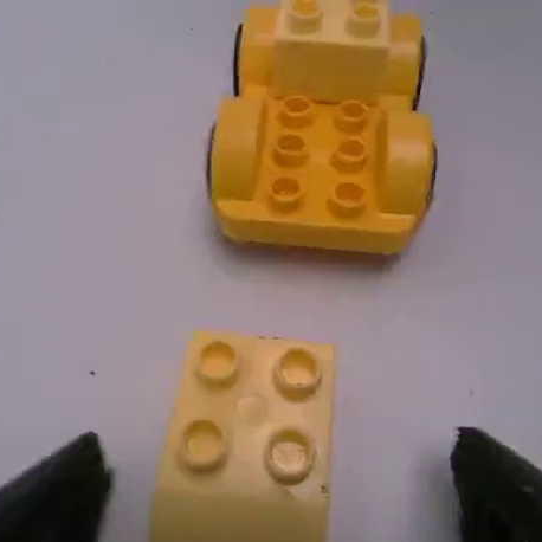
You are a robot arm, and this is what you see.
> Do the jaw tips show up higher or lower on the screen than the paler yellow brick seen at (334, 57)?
lower
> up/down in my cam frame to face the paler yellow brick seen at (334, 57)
up
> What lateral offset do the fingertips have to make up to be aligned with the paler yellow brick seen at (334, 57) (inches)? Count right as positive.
+0.6
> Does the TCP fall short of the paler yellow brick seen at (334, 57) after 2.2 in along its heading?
yes
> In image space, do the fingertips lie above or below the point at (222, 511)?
above
